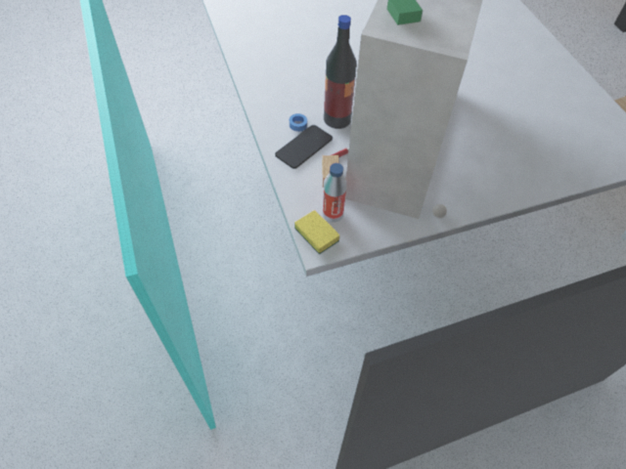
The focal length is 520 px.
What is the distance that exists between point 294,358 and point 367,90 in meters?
1.20

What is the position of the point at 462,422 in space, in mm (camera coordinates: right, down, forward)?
(432, 545, 1480)

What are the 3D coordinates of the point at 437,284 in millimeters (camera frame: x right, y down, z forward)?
(509, 205, 2095)

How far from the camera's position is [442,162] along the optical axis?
1.33 metres

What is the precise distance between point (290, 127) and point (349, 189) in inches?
10.92

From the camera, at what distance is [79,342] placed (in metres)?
1.94

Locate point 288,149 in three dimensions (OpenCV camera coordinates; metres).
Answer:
(-0.062, -0.215, 1.331)

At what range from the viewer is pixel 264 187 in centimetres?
237.0

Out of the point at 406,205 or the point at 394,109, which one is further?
the point at 406,205

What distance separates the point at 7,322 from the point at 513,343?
5.936ft

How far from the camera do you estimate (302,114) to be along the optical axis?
1.39 m

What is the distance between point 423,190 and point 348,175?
6.75 inches

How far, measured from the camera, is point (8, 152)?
96.56 inches

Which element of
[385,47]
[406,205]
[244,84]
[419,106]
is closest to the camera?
[385,47]

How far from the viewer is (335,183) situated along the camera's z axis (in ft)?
3.64

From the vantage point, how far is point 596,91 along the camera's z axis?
1.51m

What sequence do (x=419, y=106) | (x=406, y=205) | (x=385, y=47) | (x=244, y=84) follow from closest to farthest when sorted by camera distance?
(x=385, y=47), (x=419, y=106), (x=406, y=205), (x=244, y=84)

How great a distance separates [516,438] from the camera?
1754mm

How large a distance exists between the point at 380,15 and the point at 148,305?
0.69 meters

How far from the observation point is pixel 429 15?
925 mm

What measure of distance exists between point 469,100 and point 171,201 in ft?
4.51

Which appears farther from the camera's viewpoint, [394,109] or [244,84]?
[244,84]

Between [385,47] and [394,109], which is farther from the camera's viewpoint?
[394,109]
